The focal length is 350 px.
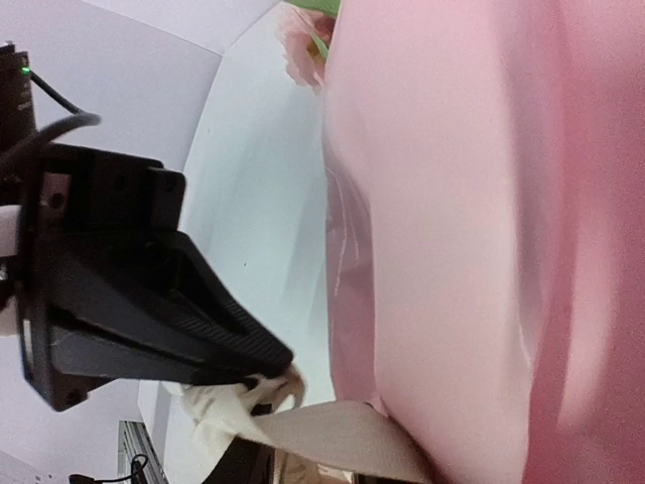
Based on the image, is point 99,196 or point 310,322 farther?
point 310,322

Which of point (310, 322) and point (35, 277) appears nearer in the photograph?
point (35, 277)

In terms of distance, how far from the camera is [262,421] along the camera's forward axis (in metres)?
0.071

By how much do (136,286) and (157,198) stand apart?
4.9 centimetres

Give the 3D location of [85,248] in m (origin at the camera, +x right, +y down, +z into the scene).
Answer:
(-0.068, 0.002, 0.088)

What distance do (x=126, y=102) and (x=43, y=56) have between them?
7.40 inches

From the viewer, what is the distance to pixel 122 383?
0.542 m

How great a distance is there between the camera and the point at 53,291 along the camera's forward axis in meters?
0.081

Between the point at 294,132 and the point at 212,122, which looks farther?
the point at 212,122

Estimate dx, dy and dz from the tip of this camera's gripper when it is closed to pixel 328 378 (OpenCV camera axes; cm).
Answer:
(0.8, 2.6, 9.6)

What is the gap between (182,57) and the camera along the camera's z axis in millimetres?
569

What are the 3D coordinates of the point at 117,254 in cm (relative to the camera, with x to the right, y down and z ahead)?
(-6.5, 0.4, 10.2)

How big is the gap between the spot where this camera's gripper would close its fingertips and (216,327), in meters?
0.039

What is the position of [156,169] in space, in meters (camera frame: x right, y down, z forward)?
(-0.063, -0.029, 0.126)

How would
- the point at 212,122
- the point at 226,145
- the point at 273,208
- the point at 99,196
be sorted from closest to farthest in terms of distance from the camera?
1. the point at 99,196
2. the point at 273,208
3. the point at 226,145
4. the point at 212,122

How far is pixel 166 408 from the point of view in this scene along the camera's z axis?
41.1 cm

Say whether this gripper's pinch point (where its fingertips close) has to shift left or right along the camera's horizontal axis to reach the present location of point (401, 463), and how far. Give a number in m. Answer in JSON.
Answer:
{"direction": "right", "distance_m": 0.019}

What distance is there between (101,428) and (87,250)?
2.158ft

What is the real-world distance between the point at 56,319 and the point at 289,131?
24.3cm

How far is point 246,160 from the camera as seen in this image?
1.156 feet

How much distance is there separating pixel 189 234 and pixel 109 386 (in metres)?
0.356

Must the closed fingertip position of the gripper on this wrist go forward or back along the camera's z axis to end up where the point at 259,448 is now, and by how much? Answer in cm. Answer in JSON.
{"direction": "back", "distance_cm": 2.3}

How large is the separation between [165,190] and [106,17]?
0.615 m

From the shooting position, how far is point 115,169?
11.2 cm

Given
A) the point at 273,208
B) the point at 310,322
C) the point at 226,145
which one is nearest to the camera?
the point at 310,322

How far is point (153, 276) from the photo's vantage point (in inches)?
4.56

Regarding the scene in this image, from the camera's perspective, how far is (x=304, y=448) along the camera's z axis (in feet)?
0.213
